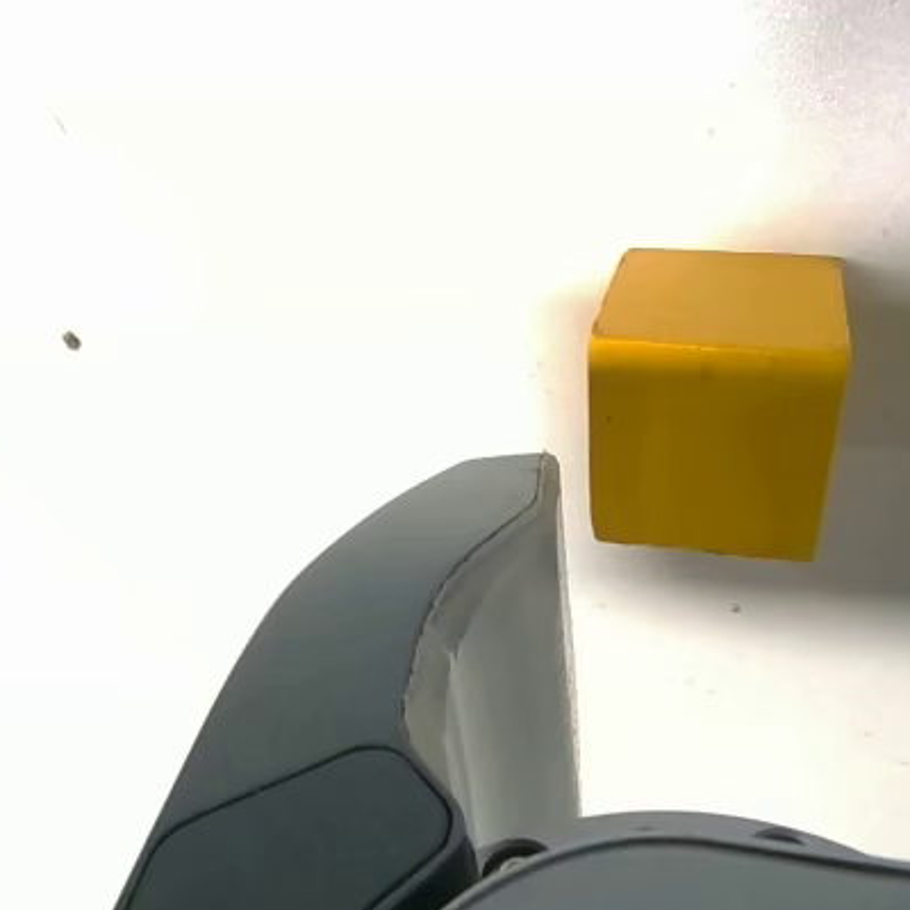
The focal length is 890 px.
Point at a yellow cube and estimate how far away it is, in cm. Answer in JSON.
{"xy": [720, 349], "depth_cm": 13.8}
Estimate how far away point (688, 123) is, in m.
0.154
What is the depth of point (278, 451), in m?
0.219
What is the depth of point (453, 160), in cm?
16.7
